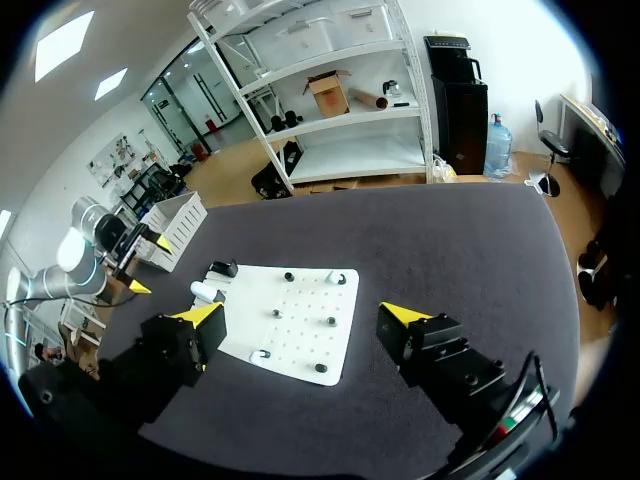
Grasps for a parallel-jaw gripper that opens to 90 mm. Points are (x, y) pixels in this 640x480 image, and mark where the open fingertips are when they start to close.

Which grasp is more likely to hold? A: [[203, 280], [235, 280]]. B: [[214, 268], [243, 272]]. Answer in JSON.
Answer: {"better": "B", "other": "slips"}

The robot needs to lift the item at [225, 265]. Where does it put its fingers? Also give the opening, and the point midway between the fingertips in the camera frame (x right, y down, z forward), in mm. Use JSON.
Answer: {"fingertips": [[211, 273], [244, 273]], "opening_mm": 88, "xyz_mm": [-151, 75, 369]}

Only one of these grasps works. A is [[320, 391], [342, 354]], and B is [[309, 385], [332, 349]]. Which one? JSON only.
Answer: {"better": "B", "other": "slips"}

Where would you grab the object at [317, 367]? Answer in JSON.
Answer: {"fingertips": [[316, 379], [325, 355]]}

